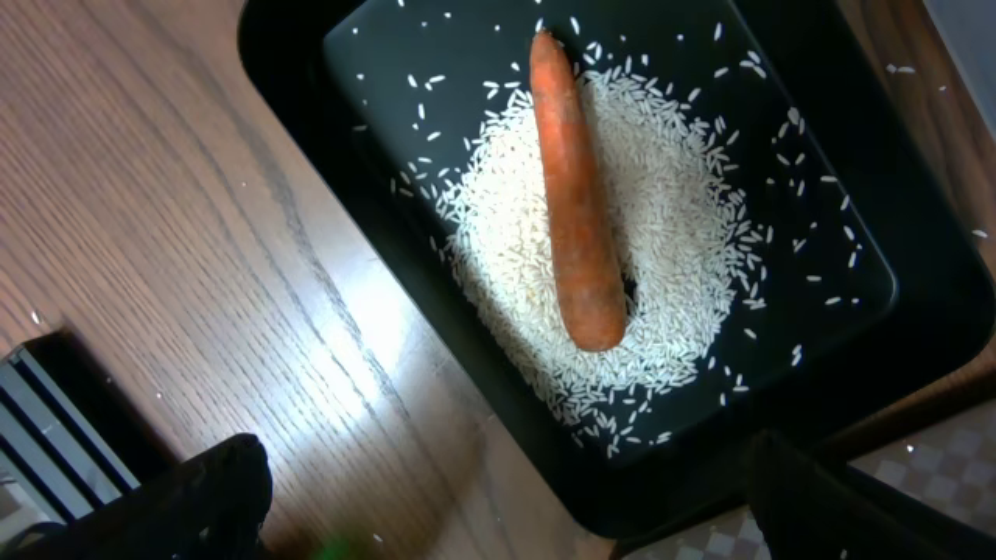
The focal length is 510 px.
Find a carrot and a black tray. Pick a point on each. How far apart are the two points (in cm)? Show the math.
Carrot: at (585, 265), depth ≈ 20.7 cm
Black tray: at (918, 280), depth ≈ 21.3 cm
Gap in the image plane ≈ 14.4 cm
Depth gap = 21.3 - 20.7 = 0.6 cm
Straight-line distance = √(gap in the image plane² + depth gap²) = √(14.4² + 0.6²) = 14.4 cm
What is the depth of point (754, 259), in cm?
22.6
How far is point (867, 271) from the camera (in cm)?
22.4
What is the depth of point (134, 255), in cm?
25.7
